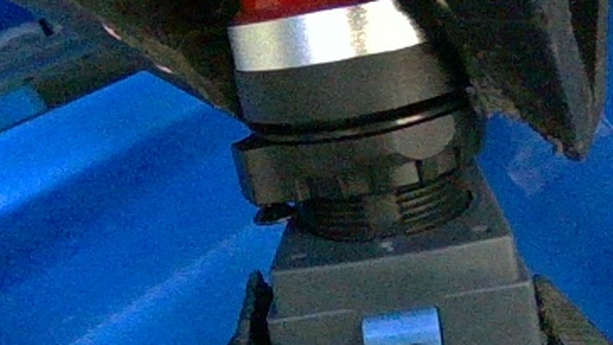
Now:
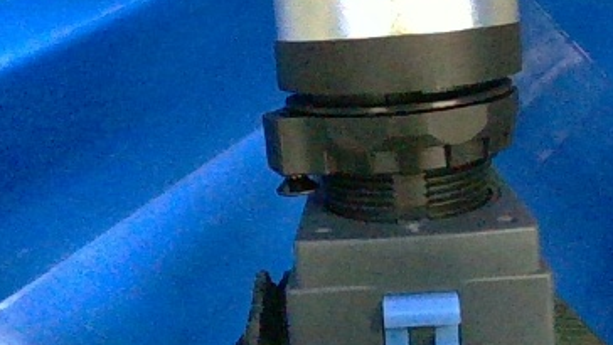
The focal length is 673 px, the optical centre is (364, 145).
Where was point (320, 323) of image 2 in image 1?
on the gripper
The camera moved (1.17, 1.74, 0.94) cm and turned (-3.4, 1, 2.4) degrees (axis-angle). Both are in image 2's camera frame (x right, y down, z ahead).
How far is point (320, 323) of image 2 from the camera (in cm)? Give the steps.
Same point in image 1: it moves with the camera, so can't triangulate
Depth ≈ 7.4 cm
